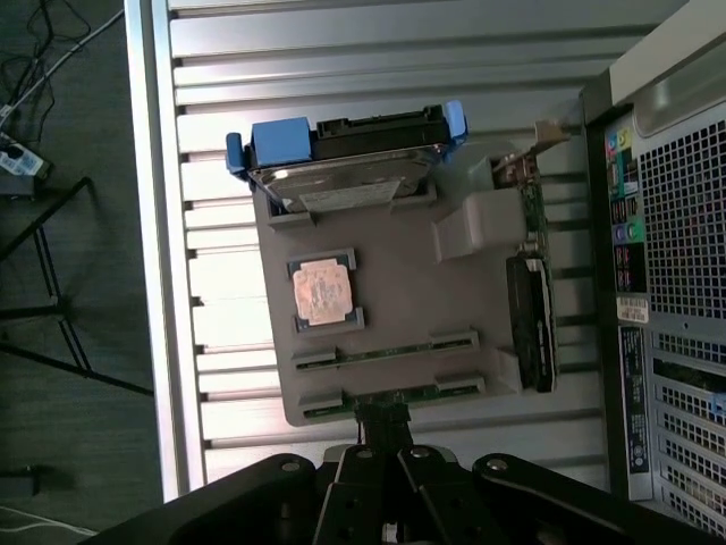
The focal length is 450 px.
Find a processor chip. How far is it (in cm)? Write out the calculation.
Pixel: (321, 284)
Edges: (318, 260), (327, 324)
Span in pixels = √((327 - 318)² + (324 - 260)²) = 65 px
Real span ≈ 5.0 cm
Distance = focal length · real span / span in pixels = 450 · 5.0 / 65 = 34.6 cm
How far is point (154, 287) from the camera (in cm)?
36.8
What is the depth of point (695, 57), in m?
0.25
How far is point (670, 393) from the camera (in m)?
0.33
